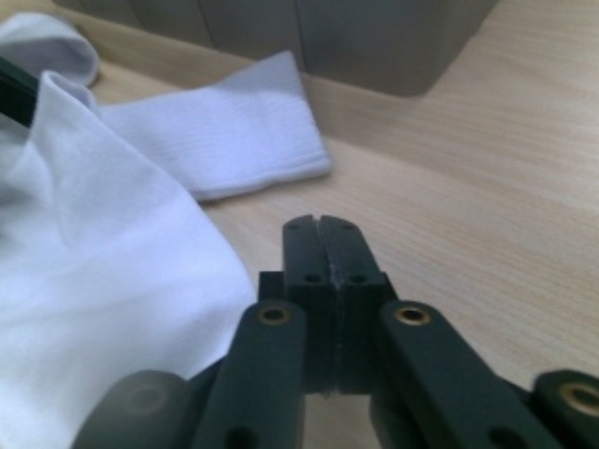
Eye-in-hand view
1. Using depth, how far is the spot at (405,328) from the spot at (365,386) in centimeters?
1.8 cm.
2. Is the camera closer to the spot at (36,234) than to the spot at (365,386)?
No.
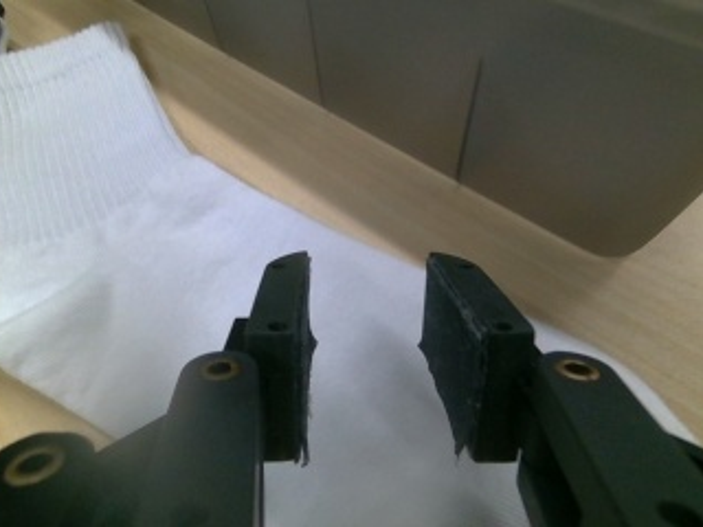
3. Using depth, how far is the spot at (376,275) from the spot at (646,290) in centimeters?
7.6 cm.
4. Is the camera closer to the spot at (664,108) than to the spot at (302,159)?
Yes.
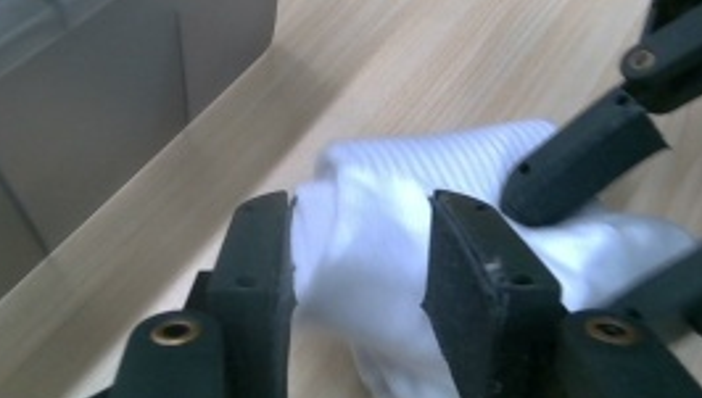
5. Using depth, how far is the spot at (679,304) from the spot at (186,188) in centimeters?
13.1 cm.
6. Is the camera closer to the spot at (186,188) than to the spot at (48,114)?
No.
